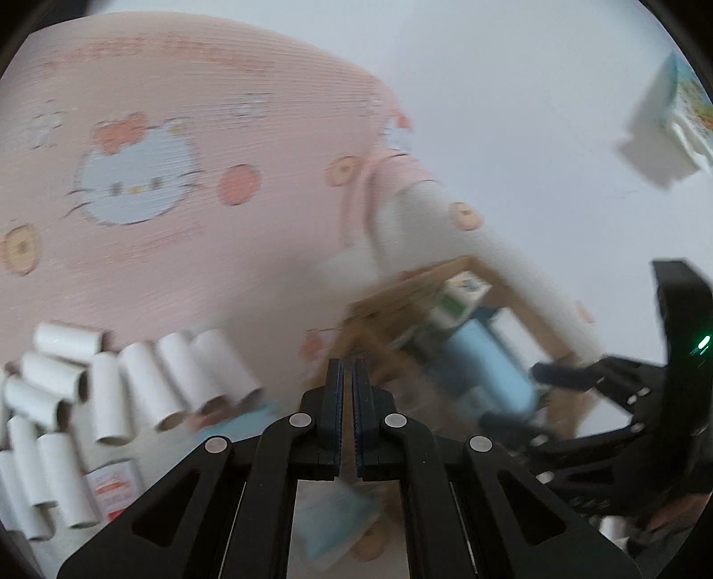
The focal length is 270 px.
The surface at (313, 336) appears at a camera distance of 41 centimetres.
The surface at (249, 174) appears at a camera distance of 37 centimetres.
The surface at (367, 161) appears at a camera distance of 50 centimetres.
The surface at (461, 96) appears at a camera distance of 43 centimetres.
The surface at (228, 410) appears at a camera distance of 26 centimetres.
